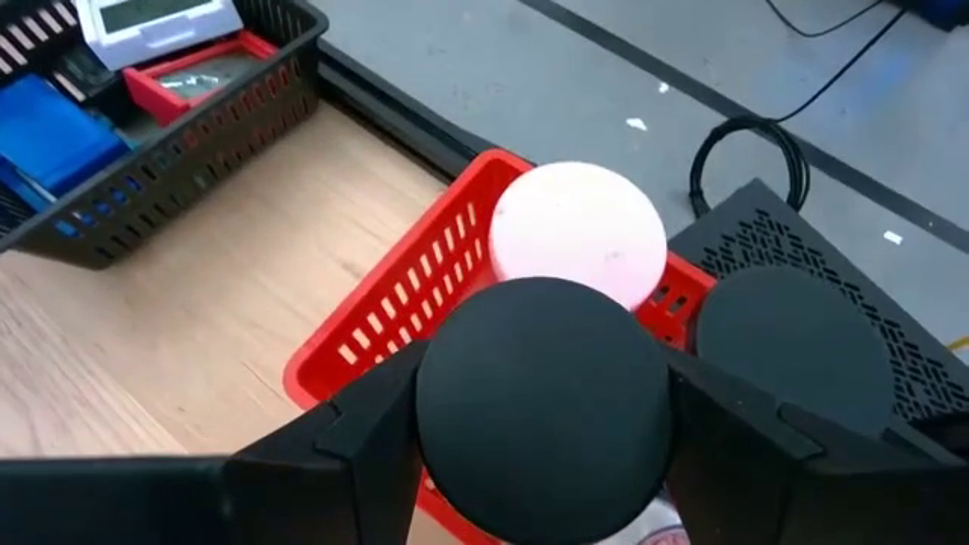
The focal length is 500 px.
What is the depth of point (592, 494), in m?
0.078
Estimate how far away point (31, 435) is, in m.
0.191
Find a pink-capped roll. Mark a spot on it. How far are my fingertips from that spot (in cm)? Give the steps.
Where the fingertips would meet: at (533, 360), depth ≈ 10.9 cm
Pink-capped roll: at (577, 226), depth ≈ 12.4 cm
Forward = object depth - fingertip depth = 12.4 - 10.9 = 1.5 cm
Right of the fingertips ≈ 1.3 cm
Down from the fingertips ≈ -3.1 cm
Straight-line distance = √(forward² + right² + down²) = √(1.5² + 1.3² + (-3.1)²) = 3.7 cm
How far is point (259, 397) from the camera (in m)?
0.202
